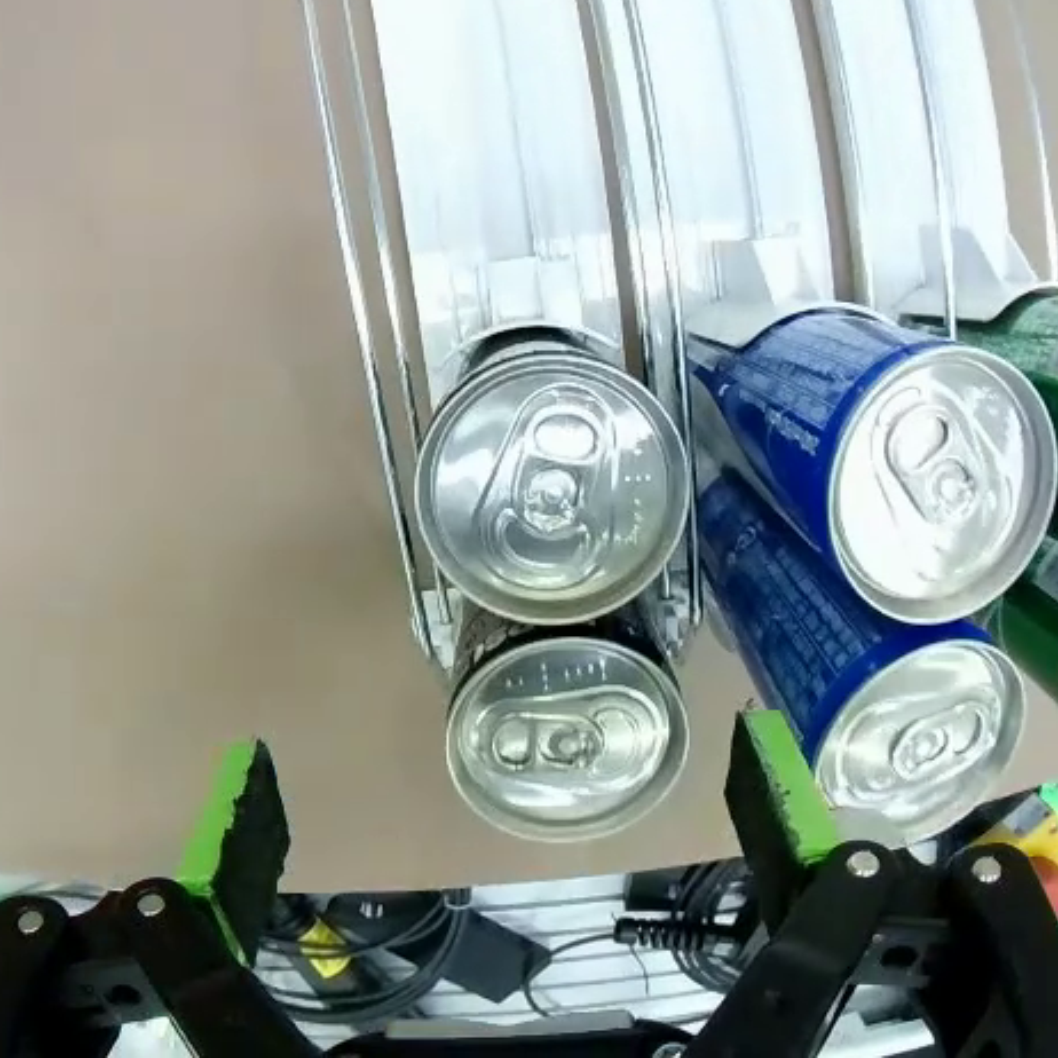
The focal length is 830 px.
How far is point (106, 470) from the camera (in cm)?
29.3
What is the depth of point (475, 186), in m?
0.25
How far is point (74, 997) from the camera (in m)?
0.09
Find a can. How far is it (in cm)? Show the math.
Pixel: (550, 463)
Edges: (437, 410), (666, 562)
Apparent size = sqrt((666 - 437)**2 + (562 - 410)**2) = 275 px
Real size ~ 5.3 cm
Distance = focal length * real size / apparent size = 830 * 5.3 / 275 = 16.0 cm
